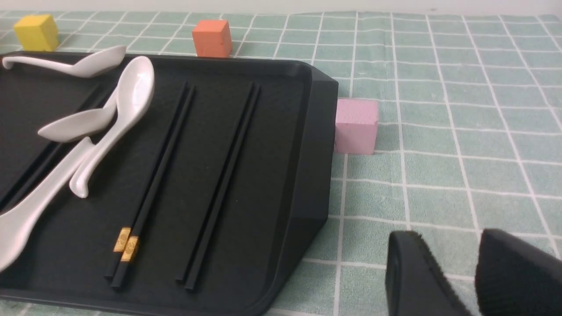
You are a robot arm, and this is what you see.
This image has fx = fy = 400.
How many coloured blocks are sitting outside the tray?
There are three coloured blocks outside the tray.
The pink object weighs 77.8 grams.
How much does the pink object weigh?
77.8 grams
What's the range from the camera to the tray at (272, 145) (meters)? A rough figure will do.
0.39
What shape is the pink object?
A cube
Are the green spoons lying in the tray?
The spoons in the tray are white, not green.
